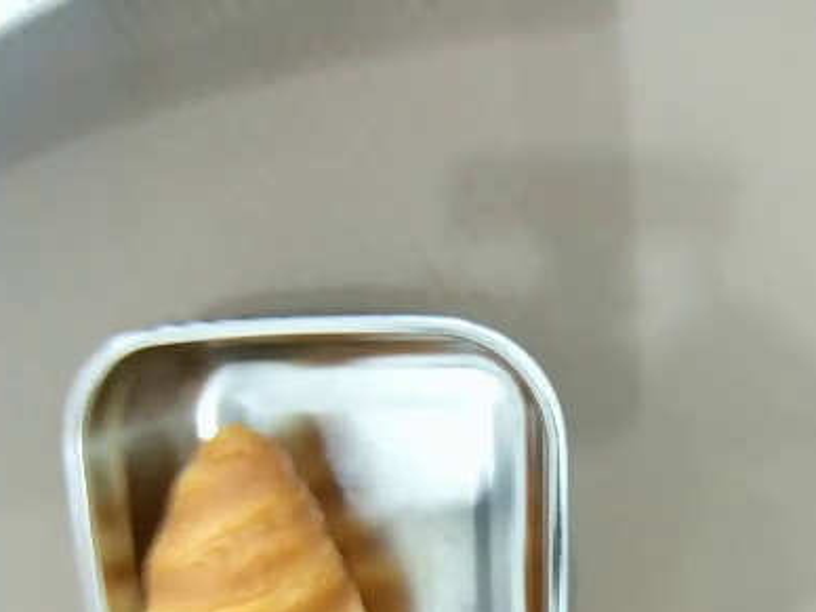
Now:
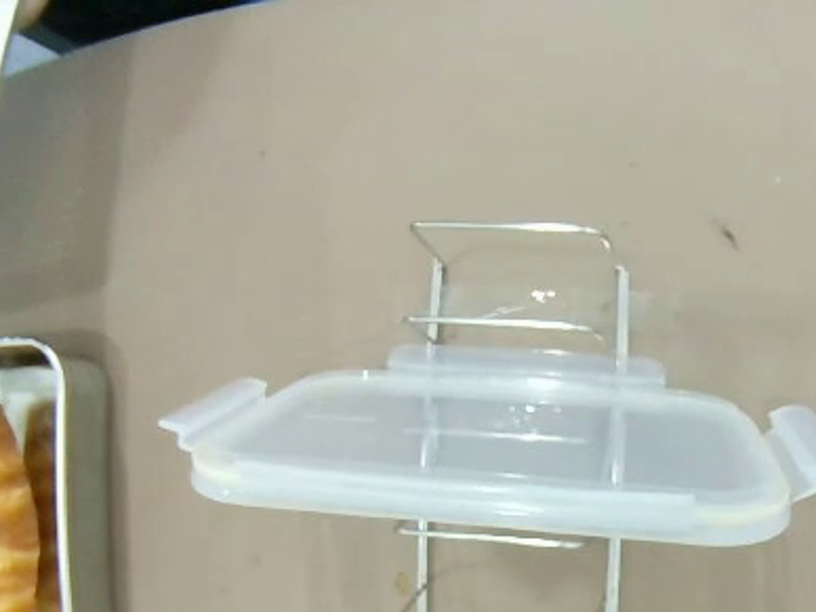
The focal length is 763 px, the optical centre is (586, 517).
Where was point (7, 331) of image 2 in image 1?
[222, 294]
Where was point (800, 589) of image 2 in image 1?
out of view
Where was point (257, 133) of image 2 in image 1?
out of view
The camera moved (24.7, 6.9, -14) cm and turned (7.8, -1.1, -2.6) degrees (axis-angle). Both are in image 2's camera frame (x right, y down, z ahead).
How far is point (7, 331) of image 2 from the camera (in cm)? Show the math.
Match in image 1: (222, 294)
Lens distortion: too large to triangulate
Estimated depth ~ 35.9 cm
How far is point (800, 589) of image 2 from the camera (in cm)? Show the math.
Match in image 1: out of view, so can't triangulate
Estimated depth ~ 36.3 cm
